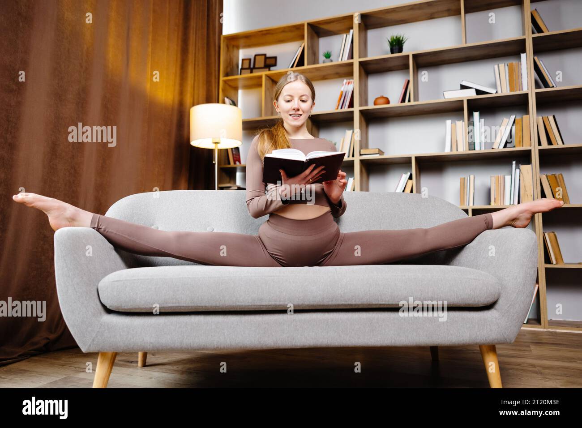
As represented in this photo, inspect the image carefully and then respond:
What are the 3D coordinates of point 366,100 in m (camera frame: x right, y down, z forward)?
(0.61, -0.92, 3.42)

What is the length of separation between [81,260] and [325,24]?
9.51 feet

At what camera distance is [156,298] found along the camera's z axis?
3.93 feet

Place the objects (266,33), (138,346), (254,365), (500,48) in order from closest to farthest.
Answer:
(138,346)
(254,365)
(500,48)
(266,33)

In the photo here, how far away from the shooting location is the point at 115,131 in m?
2.54

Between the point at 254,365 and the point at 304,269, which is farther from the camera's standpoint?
the point at 254,365

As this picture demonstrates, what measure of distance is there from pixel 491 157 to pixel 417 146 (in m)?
0.54

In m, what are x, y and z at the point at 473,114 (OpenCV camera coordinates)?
(1.27, -0.69, 2.94)

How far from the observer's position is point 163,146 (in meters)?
2.99

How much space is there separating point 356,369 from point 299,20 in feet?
10.2

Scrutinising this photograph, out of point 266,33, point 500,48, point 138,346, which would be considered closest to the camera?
point 138,346

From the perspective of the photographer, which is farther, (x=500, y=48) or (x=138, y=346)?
(x=500, y=48)

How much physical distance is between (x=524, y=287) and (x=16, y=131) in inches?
84.5

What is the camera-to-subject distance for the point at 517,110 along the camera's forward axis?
3.04 m

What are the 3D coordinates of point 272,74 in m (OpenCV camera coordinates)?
(-0.15, -1.16, 3.54)

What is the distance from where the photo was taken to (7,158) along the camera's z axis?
1.89 m

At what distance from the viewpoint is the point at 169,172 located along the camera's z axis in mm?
3023

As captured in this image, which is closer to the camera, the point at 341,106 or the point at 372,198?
the point at 372,198

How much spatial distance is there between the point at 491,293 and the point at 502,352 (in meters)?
0.93

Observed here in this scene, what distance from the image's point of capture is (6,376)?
1.57m

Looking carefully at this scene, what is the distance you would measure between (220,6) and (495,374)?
12.1 ft

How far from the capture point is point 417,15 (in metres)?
3.26

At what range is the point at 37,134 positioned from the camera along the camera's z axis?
2031mm
